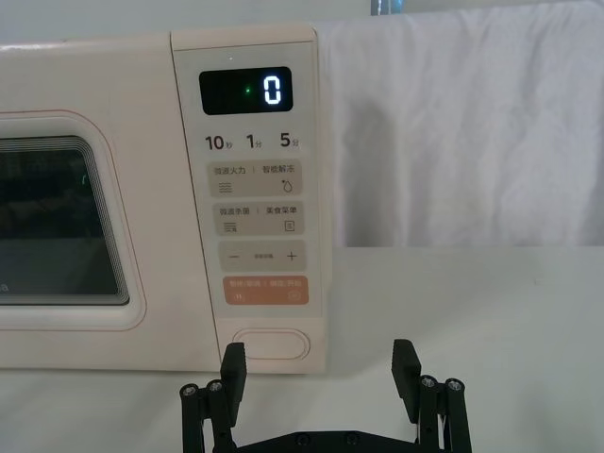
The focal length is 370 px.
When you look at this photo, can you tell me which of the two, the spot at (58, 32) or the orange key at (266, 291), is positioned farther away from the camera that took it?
spot at (58, 32)
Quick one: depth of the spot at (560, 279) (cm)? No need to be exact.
42
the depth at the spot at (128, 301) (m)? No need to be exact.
0.27
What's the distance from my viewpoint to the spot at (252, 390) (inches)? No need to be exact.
11
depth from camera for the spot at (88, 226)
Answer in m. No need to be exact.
0.26
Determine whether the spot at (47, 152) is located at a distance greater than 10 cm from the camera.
Yep
